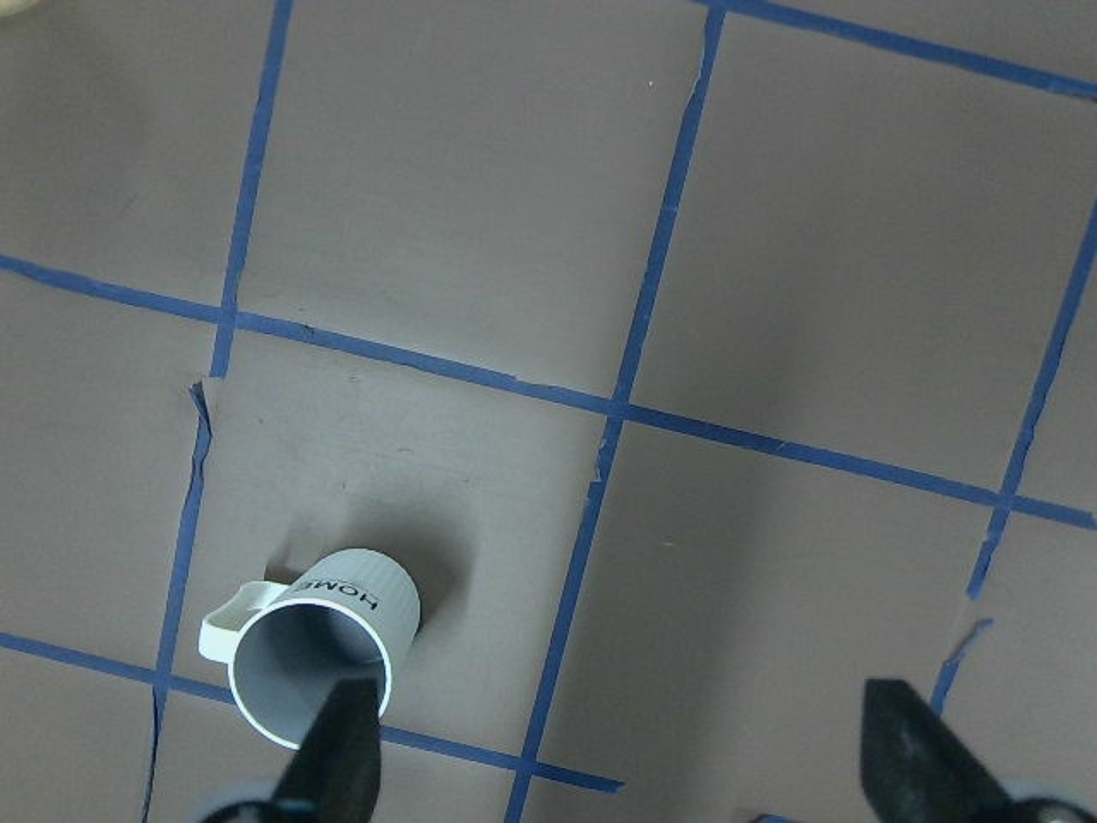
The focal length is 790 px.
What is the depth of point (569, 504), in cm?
49.3
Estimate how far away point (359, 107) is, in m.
0.465
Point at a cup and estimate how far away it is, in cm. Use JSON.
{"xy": [287, 642], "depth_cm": 46.8}
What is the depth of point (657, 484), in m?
0.489
